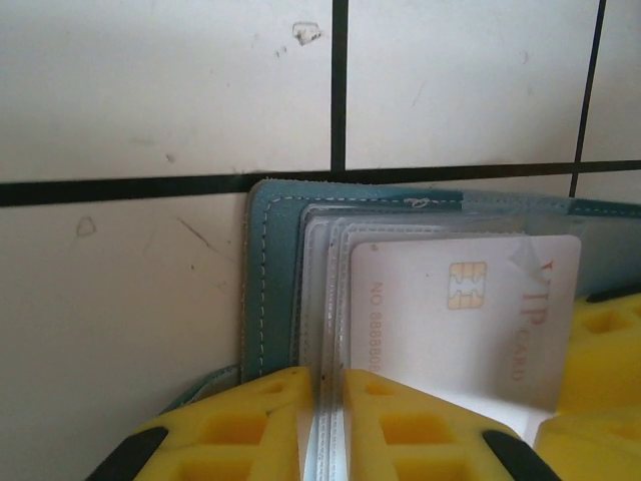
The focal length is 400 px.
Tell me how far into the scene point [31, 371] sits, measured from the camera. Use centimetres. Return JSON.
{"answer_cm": 6.9}
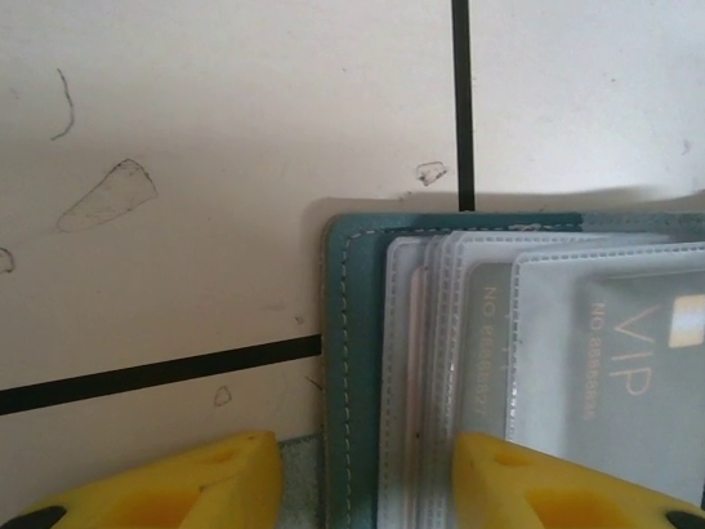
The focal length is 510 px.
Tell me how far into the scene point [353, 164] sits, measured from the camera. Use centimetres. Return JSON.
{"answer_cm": 9.3}
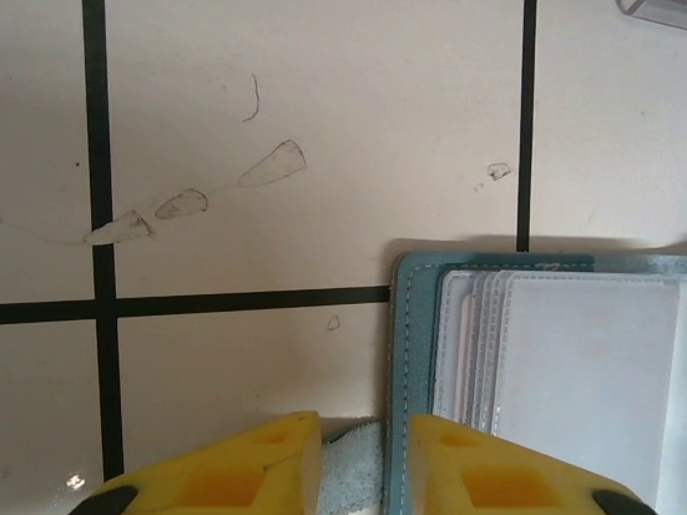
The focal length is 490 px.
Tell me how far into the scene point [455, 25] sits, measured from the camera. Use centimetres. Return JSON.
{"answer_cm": 11.8}
